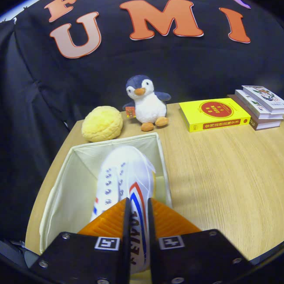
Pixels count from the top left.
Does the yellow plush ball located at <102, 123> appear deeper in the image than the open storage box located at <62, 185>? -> Yes
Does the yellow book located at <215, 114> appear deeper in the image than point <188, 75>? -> No
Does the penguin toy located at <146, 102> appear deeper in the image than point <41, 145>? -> No
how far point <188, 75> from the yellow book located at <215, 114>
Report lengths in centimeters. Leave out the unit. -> 32.0
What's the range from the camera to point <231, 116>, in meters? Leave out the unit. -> 0.459
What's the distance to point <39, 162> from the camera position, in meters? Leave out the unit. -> 0.845
